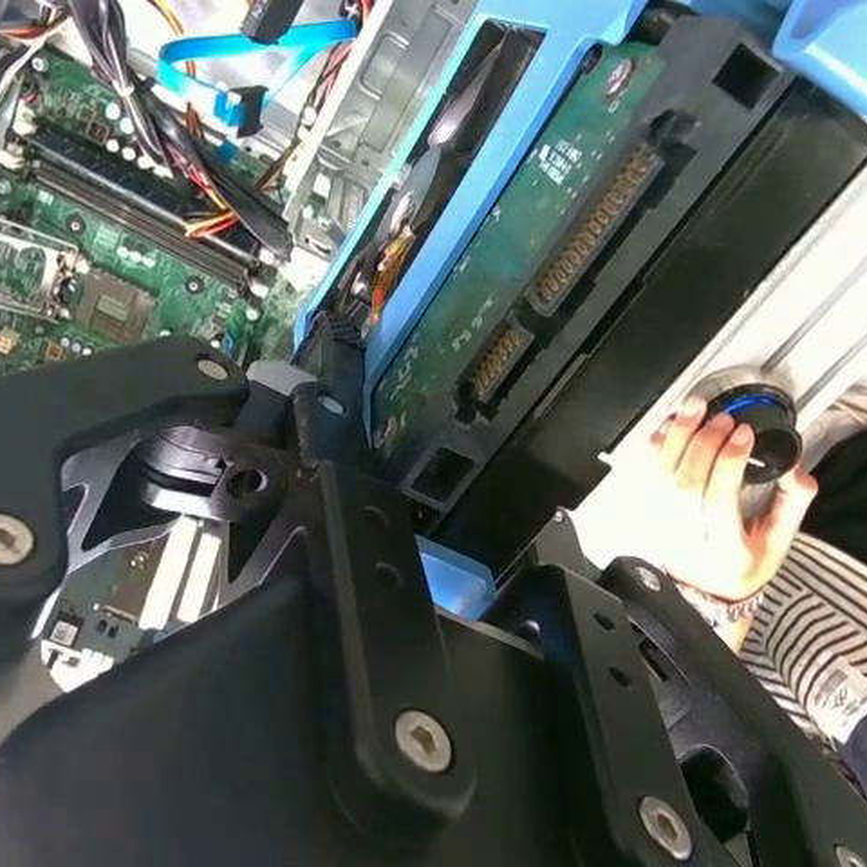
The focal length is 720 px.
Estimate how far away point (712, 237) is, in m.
0.09
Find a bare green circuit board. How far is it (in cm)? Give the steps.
Pixel: (486, 280)
Edge pixels: (377, 447), (641, 45)
Apparent span = √((641 − 377)² + (447 − 45)²) = 481 px
Actual span ≈ 7.1 cm
Distance from the camera = focal length × actual span / apparent span = 720 × 7.1 / 481 = 10.6 cm
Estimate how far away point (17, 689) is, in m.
0.06
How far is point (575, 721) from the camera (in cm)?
7.8
